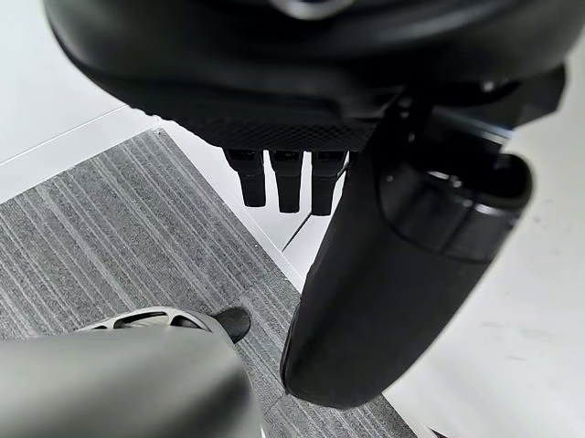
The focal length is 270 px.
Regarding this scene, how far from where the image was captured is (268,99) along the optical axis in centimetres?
4.6

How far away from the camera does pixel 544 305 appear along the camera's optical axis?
164mm

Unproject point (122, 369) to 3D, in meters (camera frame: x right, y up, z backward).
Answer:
(-0.057, -0.043, -0.086)

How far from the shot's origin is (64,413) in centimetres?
6.4

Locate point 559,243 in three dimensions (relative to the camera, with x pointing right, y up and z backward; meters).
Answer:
(0.126, -0.005, -0.135)

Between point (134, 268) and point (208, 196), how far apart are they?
21.1 cm

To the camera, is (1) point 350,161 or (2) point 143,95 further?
(1) point 350,161

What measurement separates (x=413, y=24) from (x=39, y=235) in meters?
0.721

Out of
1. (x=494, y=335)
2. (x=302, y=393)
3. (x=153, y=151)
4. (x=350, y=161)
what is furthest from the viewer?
(x=153, y=151)

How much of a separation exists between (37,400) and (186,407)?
0.131 ft

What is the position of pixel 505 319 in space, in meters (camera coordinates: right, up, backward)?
(0.143, -0.063, -0.195)

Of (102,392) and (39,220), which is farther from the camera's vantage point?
(39,220)

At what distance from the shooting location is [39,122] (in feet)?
1.472

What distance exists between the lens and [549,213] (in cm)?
13.0

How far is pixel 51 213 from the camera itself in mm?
538

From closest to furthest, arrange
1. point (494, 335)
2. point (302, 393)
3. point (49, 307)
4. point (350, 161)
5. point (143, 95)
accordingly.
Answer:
point (143, 95) < point (302, 393) < point (350, 161) < point (494, 335) < point (49, 307)

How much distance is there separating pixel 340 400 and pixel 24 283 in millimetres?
684

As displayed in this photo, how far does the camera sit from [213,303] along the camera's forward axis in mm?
567

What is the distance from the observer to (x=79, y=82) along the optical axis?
44.0cm

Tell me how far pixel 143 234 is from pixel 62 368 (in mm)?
563

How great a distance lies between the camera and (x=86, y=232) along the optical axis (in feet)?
1.791

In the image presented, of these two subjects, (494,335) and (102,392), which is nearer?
(102,392)

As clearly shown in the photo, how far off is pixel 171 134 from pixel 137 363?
64.3 cm
